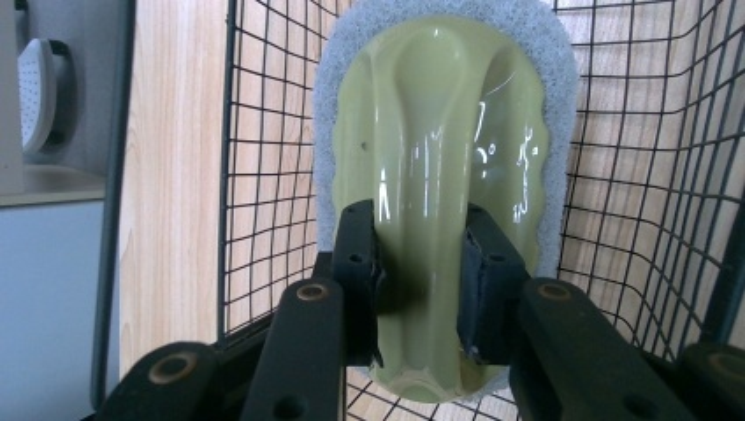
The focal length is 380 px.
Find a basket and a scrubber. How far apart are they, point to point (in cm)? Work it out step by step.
Basket: at (656, 174), depth: about 14.5 cm
Scrubber: at (445, 92), depth: about 7.8 cm
Gap across the image: about 9.4 cm
Depth gap = 14.5 - 7.8 = 6.7 cm
Straight-line distance = sqrt(gap across the image^2 + depth gap^2) = sqrt(9.4^2 + 6.7^2) = 11.5 cm
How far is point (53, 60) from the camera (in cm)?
147.8
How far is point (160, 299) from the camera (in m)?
0.305
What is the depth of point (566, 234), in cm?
16.1
